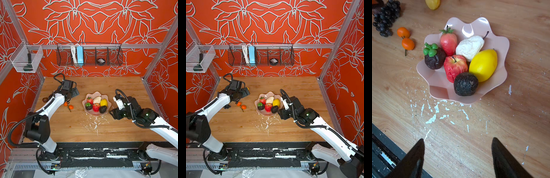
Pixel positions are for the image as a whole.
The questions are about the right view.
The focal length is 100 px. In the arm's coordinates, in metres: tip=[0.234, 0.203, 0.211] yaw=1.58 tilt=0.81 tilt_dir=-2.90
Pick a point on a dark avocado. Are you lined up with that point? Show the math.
Dark avocado: at (465, 83)
Spot straight below the gripper: (474, 128)
Offset right in the image ≈ -0.005 m
Offset up in the image ≈ 0.088 m
Image right, in the arm's axes = (cos(yaw), sin(yaw)) = (cos(1.58), sin(1.58)) = (-0.009, 1.000)
Image up, in the arm's axes = (-sin(yaw), cos(yaw)) = (-1.000, -0.009)
Move = offset right × image right + offset up × image up = -0.005 × (-0.009, 1.000) + 0.088 × (-1.000, -0.009) = (-0.088, -0.006) m
New position = tip + move = (0.234, 0.203) + (-0.088, -0.006) = (0.146, 0.197) m
Distance to move = √((-0.088)² + (-0.006)²) = 0.088 m
Lined up (within 0.02 m)? 0.088 ≥ 0.02, so no
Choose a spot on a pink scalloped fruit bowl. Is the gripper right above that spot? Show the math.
Pink scalloped fruit bowl: at (440, 89)
Spot straight below the gripper: (474, 128)
Offset right in the image ≈ -0.084 m
Offset up in the image ≈ 0.097 m
Image right, in the arm's axes = (cos(yaw), sin(yaw)) = (cos(1.58), sin(1.58)) = (-0.009, 1.000)
Image up, in the arm's axes = (-sin(yaw), cos(yaw)) = (-1.000, -0.009)
Move = offset right × image right + offset up × image up = -0.084 × (-0.009, 1.000) + 0.097 × (-1.000, -0.009) = (-0.096, -0.085) m
New position = tip + move = (0.234, 0.203) + (-0.096, -0.085) = (0.138, 0.118) m
Distance to move = √((-0.096)² + (-0.085)²) = 0.128 m
Lined up (within 0.02 m)? 0.128 ≥ 0.02, so no
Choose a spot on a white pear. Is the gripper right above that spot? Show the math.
White pear: at (469, 47)
Spot straight below the gripper: (474, 128)
Offset right in the image ≈ 0.005 m, after correcting for the viewing angle (in raw pixels, the point is left of the landing spot)
Offset up in the image ≈ 0.195 m
Image right, in the arm's axes = (cos(yaw), sin(yaw)) = (cos(1.58), sin(1.58)) = (-0.009, 1.000)
Image up, in the arm's axes = (-sin(yaw), cos(yaw)) = (-1.000, -0.009)
Move = offset right × image right + offset up × image up = 0.005 × (-0.009, 1.000) + 0.195 × (-1.000, -0.009) = (-0.195, 0.003) m
New position = tip + move = (0.234, 0.203) + (-0.195, 0.003) = (0.039, 0.206) m
Distance to move = √((-0.195)² + 0.003²) = 0.195 m
Lined up (within 0.02 m)? 0.195 ≥ 0.02, so no
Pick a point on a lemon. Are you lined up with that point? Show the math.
Lemon: at (483, 64)
Spot straight below the gripper: (474, 128)
Offset right in the image ≈ 0.036 m
Offset up in the image ≈ 0.139 m
Image right, in the arm's axes = (cos(yaw), sin(yaw)) = (cos(1.58), sin(1.58)) = (-0.009, 1.000)
Image up, in the arm's axes = (-sin(yaw), cos(yaw)) = (-1.000, -0.009)
Move = offset right × image right + offset up × image up = 0.036 × (-0.009, 1.000) + 0.139 × (-1.000, -0.009) = (-0.139, 0.035) m
New position = tip + move = (0.234, 0.203) + (-0.139, 0.035) = (0.095, 0.238) m
Distance to move = √((-0.139)² + 0.035²) = 0.143 m
Lined up (within 0.02 m)? 0.143 ≥ 0.02, so no
